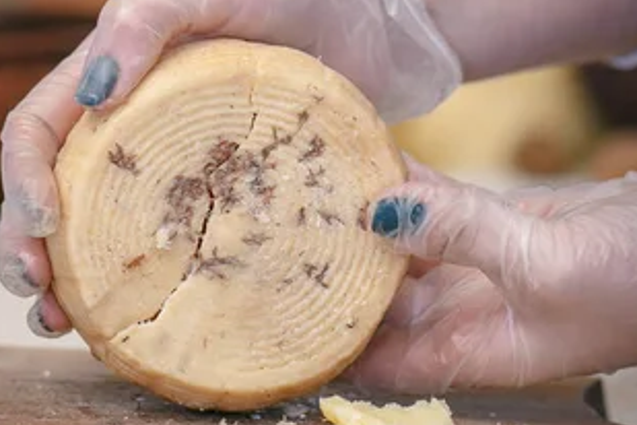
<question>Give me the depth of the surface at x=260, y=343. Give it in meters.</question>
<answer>0.803</answer>
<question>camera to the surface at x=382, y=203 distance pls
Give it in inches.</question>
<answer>31.6</answer>
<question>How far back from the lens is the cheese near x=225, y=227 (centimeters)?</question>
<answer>80.0</answer>
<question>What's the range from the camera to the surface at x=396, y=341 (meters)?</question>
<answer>0.845</answer>
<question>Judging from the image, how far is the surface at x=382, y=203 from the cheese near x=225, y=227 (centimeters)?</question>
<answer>5.0</answer>
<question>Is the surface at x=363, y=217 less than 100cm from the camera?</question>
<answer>yep</answer>
